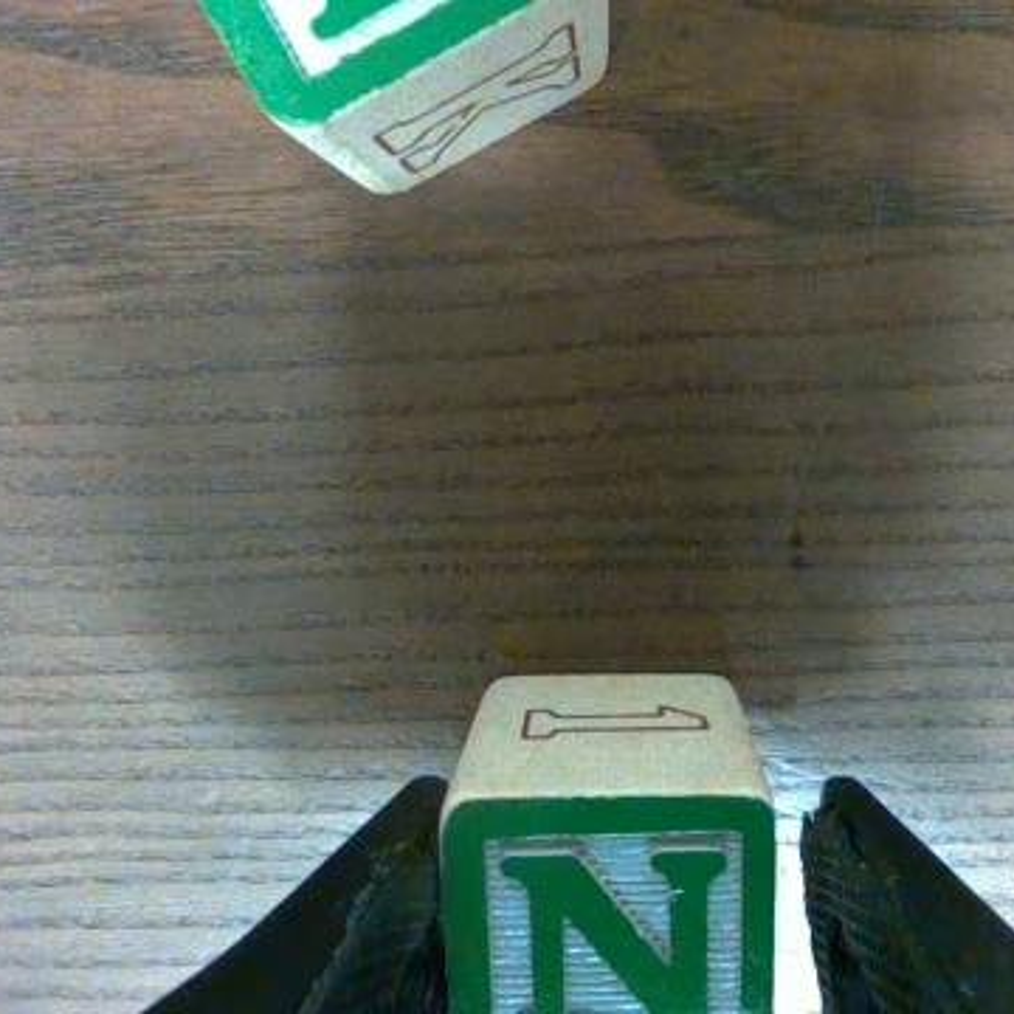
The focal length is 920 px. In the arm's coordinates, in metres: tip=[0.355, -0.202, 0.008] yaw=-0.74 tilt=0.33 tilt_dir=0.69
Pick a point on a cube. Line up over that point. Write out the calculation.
Cube: at (606, 812)
Going straight down, the gripper lands at: (614, 831)
Gap right in the picture ≈ -0.001 m
Gap up in the picture ≈ 0.011 m
Picture right, in the arm's axes = (cos(yaw), sin(yaw)) = (cos(-0.74), sin(-0.74)) = (0.738, -0.674)
Picture up, in the arm's axes = (-sin(yaw), cos(yaw)) = (0.674, 0.738)
Move = gap right × picture right + gap up × picture up = -0.001 × (0.738, -0.674) + 0.011 × (0.674, 0.738) = (0.007, 0.009) m
Target = tip + move = (0.355, -0.202) + (0.007, 0.009) = (0.362, -0.193) m
Length of the move = √(0.007² + 0.009²) = 0.011 m
Lined up already (within 0.02 m)? 0.011 < 0.02, so yes
